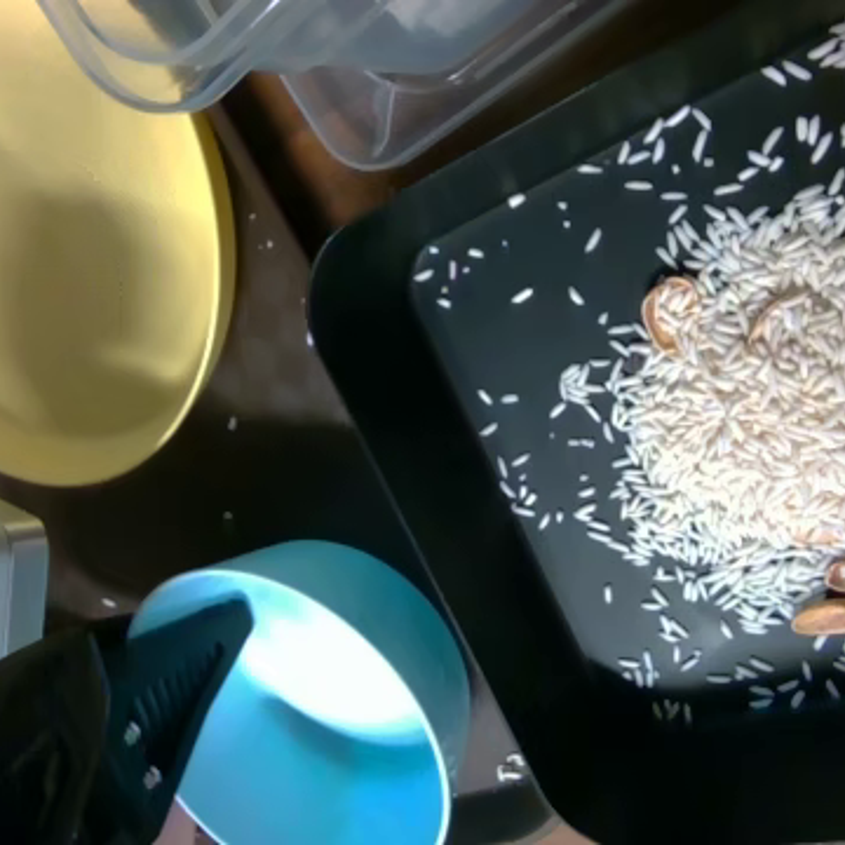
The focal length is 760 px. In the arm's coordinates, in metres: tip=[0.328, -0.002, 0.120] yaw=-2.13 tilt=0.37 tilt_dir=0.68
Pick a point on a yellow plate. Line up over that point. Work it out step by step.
Yellow plate: at (19, 203)
Going straight down, the gripper lands at: (632, 414)
Gap right in the picture ≈ -0.218 m
Gap up in the picture ≈ 0.053 m
Picture right, in the arm's axes = (cos(yaw), sin(yaw)) = (cos(-2.13), sin(-2.13)) = (-0.531, -0.848)
Picture up, in the arm's axes = (-sin(yaw), cos(yaw)) = (0.848, -0.531)
Move = gap right × picture right + gap up × picture up = -0.218 × (-0.531, -0.848) + 0.053 × (0.848, -0.531) = (0.161, 0.157) m
Goal = tip + move = (0.328, -0.002) + (0.161, 0.157) = (0.489, 0.155) m
Length of the move = √(0.161² + 0.157²) = 0.225 m
Lined up before moving (within 0.02 m)? 0.225 ≥ 0.02, so no
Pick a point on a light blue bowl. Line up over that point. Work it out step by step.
Light blue bowl: at (332, 735)
Going straight down, the gripper lands at: (632, 414)
Gap right in the picture ≈ -0.104 m
Gap up in the picture ≈ -0.141 m
Picture right, in the arm's axes = (cos(yaw), sin(yaw)) = (cos(-2.13), sin(-2.13)) = (-0.531, -0.848)
Picture up, in the arm's axes = (-sin(yaw), cos(yaw)) = (0.848, -0.531)
Move = gap right × picture right + gap up × picture up = -0.104 × (-0.531, -0.848) + (-0.141) × (0.848, -0.531) = (-0.064, 0.163) m
Goal = tip + move = (0.328, -0.002) + (-0.064, 0.163) = (0.264, 0.161) m
Length of the move = √((-0.064)² + 0.163²) = 0.175 m
Lined up before moving (within 0.02 m)? 0.175 ≥ 0.02, so no
